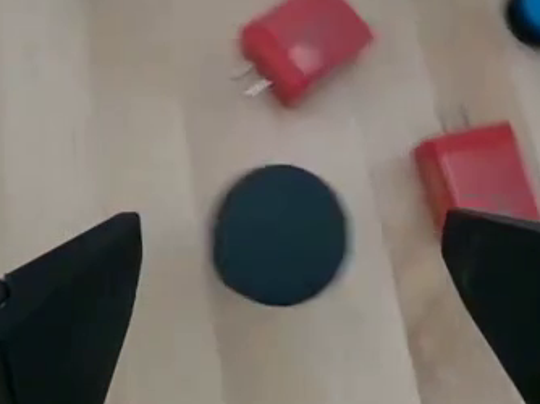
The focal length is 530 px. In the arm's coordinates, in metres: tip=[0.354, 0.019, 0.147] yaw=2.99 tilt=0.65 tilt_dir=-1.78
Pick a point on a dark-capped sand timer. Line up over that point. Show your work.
Dark-capped sand timer: pixel (278, 235)
Spot straight below the gripper: (274, 261)
Error right in the picture ≈ 0.001 m
Error up in the picture ≈ 0.008 m
Picture right, in the arm's axes = (cos(yaw), sin(yaw)) = (cos(2.99), sin(2.99)) = (-0.989, 0.151)
Picture up, in the arm's axes = (-sin(yaw), cos(yaw)) = (-0.151, -0.989)
Move = error right × picture right + error up × picture up = 0.001 × (-0.989, 0.151) + 0.008 × (-0.151, -0.989) = (-0.002, -0.008) m
New position = tip + move = (0.354, 0.019) + (-0.002, -0.008) = (0.352, 0.011) m
Length of the move = √((-0.002)² + (-0.008)²) = 0.008 m
Lined up to begin with (within 0.02 m)? 0.008 < 0.02, so yes
